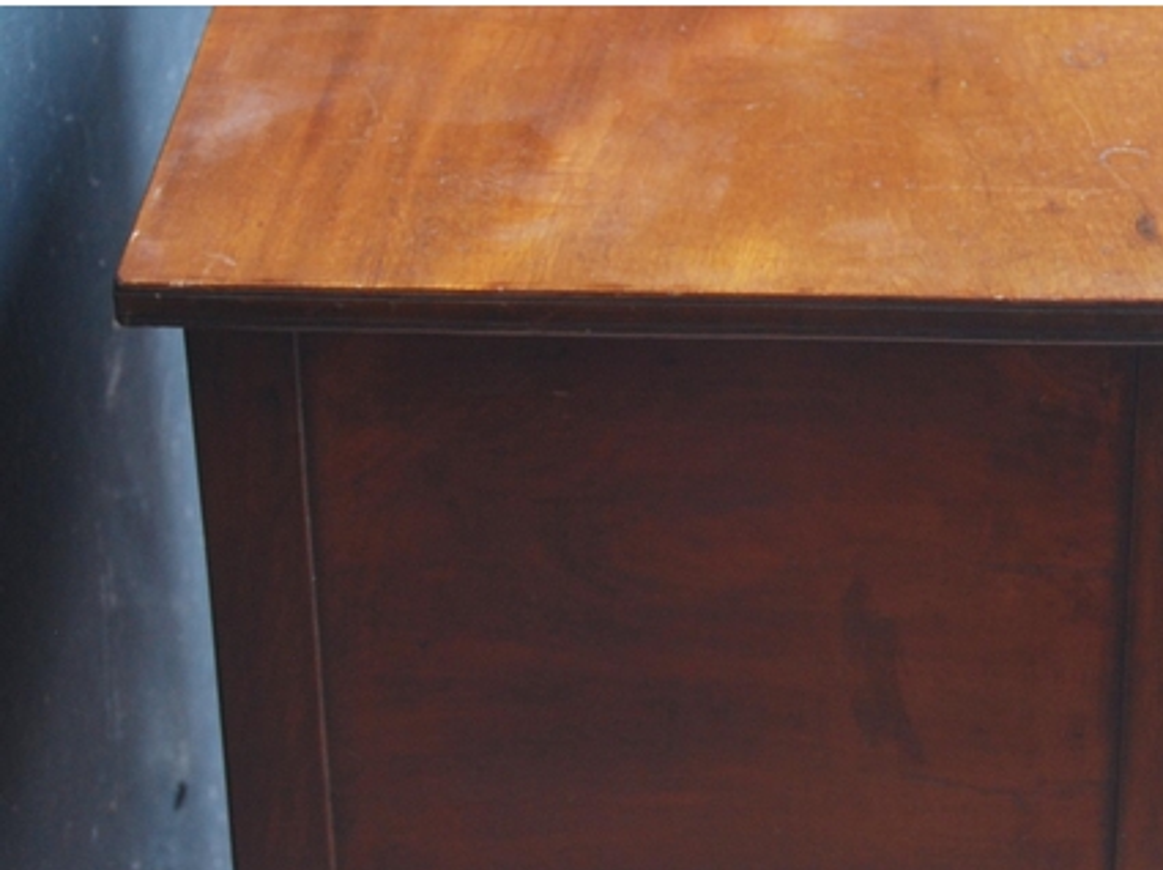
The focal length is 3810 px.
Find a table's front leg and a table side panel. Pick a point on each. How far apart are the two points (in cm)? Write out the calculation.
Table's front leg: pixel (1161, 833), depth ≈ 183.8 cm
Table side panel: pixel (721, 666), depth ≈ 181.9 cm
Offset across the image ≈ 22.7 cm
Depth offset = 183.8 - 181.9 = 1.9 cm
Distance = √(offset across the image² + depth offset²) = √(22.7² + 1.9²) = 22.8 cm
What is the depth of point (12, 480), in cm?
188.7
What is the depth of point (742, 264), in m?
1.700
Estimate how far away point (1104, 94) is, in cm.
183.1
